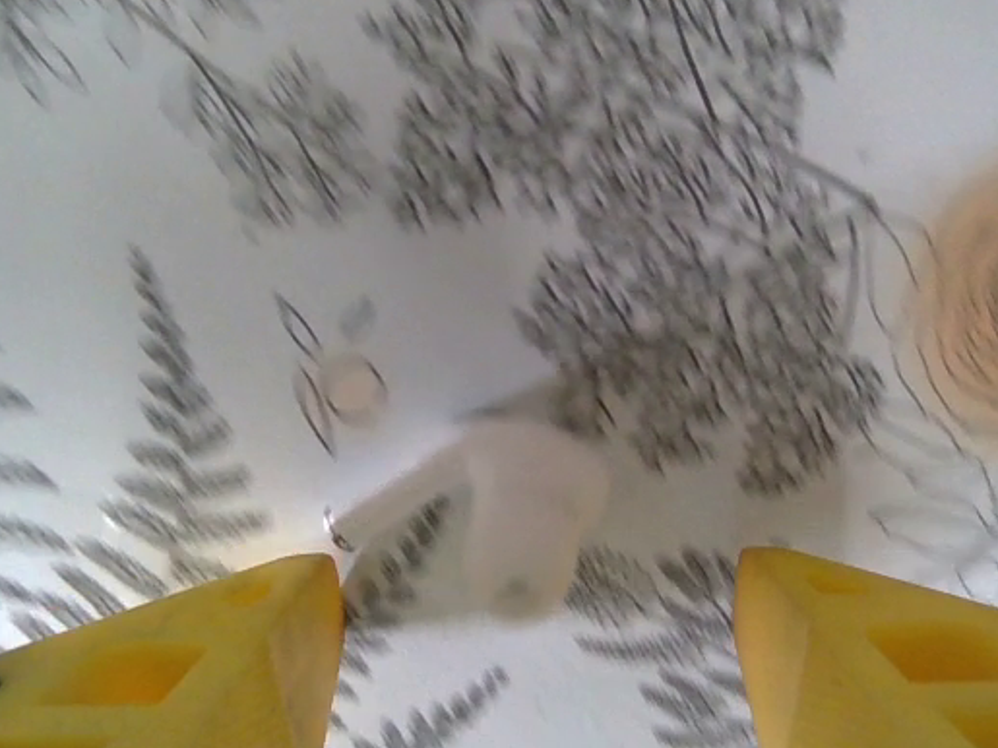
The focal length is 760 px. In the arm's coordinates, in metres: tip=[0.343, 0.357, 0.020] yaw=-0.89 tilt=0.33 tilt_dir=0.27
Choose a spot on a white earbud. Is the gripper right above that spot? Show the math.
White earbud: at (539, 485)
Spot straight below the gripper: (535, 572)
Gap right in the image ≈ 0.001 m
Gap up in the image ≈ 0.012 m
Image right, in the arm's axes = (cos(yaw), sin(yaw)) = (cos(-0.89), sin(-0.89)) = (0.629, -0.777)
Image up, in the arm's axes = (-sin(yaw), cos(yaw)) = (0.777, 0.629)
Move = gap right · image right + gap up · image up = 0.001 · (0.629, -0.777) + 0.012 · (0.777, 0.629) = (0.010, 0.007) m
Target = tip + move = (0.343, 0.357) + (0.010, 0.007) = (0.353, 0.364) m
Length of the move = √(0.010² + 0.007²) = 0.012 m
Lined up (within 0.02 m)? 0.012 < 0.02, so yes
